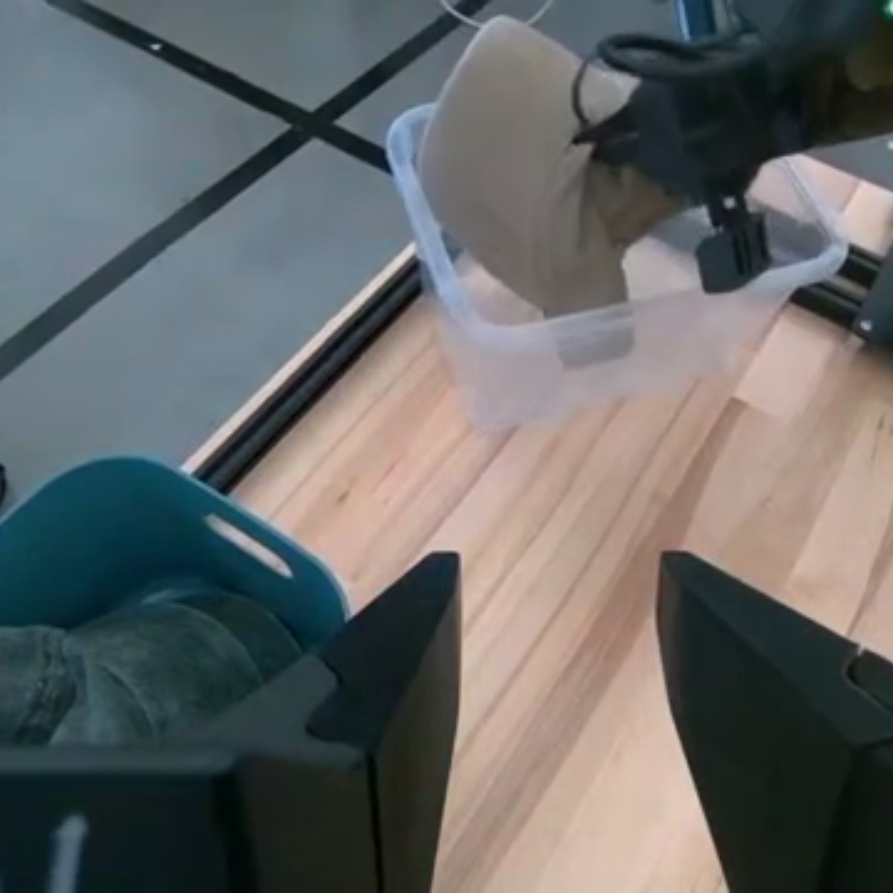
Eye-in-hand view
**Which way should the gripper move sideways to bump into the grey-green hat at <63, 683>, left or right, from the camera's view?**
left

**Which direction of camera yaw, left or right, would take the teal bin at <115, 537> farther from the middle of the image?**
right

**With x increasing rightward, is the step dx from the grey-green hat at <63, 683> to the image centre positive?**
yes

